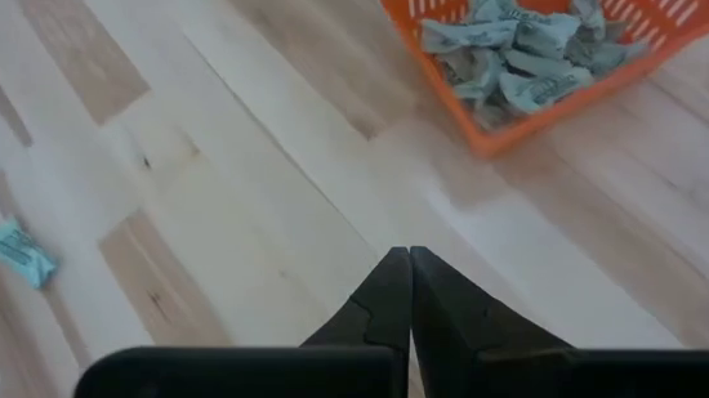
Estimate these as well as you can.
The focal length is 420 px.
* **the single loose packet near (x=18, y=253) distance from the tray near (x=690, y=8):** 43.1 cm
* **the spot at (x=567, y=217) distance from the spot at (x=499, y=146):** 6.9 cm
* **the spot at (x=571, y=126) distance from the spot at (x=447, y=280):** 21.4 cm
* **the spot at (x=110, y=30) distance from the spot at (x=276, y=56):** 14.5 cm
* **farther one between the spot at (x=447, y=280) and the single loose packet near (x=18, y=253):** The single loose packet near (x=18, y=253)
* **range to the spot at (x=571, y=126):** 25.3 cm
